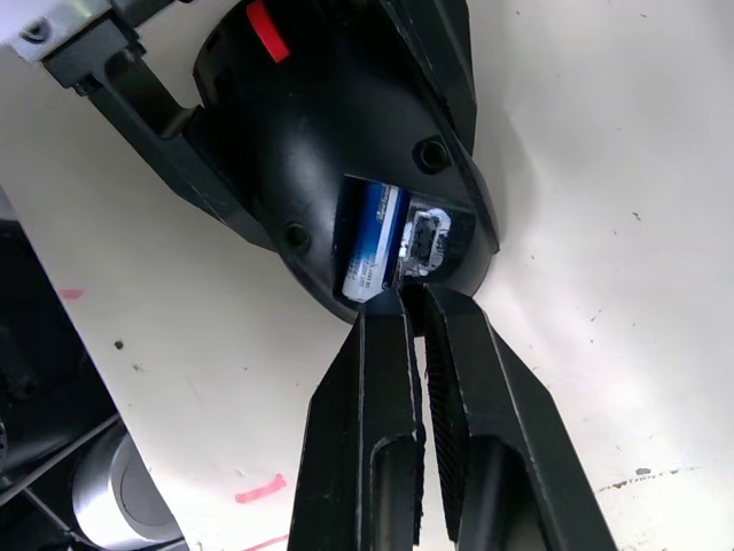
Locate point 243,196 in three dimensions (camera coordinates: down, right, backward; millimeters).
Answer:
(-21, -35, -127)

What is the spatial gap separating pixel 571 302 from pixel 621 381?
30 millimetres

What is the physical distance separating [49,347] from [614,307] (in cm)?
32.5

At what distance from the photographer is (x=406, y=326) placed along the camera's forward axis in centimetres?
7.7

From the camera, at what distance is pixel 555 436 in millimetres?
61

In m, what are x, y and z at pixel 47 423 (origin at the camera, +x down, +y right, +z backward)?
(0.099, -0.210, -0.290)

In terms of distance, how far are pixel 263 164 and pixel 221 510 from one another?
13.5 centimetres

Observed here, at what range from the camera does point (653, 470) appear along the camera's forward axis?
0.14 meters

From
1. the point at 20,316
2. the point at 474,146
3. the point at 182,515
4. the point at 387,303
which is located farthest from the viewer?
the point at 20,316

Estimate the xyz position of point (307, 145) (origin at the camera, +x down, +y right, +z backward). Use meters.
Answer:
(-0.033, -0.016, -0.117)

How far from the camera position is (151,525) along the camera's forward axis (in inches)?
12.25

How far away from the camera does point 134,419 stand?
0.17m

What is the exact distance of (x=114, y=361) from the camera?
6.67 inches

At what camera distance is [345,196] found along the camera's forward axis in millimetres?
119

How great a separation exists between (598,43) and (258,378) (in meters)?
0.15

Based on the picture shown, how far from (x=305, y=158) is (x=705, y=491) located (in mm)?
162

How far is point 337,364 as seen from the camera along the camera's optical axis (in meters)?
0.07

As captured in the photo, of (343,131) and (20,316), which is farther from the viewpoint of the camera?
(20,316)

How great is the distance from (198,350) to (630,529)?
0.16 metres

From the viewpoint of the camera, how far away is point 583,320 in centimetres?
14.2

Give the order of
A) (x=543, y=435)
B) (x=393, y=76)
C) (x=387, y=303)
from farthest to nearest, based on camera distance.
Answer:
(x=393, y=76) → (x=387, y=303) → (x=543, y=435)

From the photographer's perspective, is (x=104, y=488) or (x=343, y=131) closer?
(x=343, y=131)

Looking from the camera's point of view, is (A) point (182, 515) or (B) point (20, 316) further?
(B) point (20, 316)
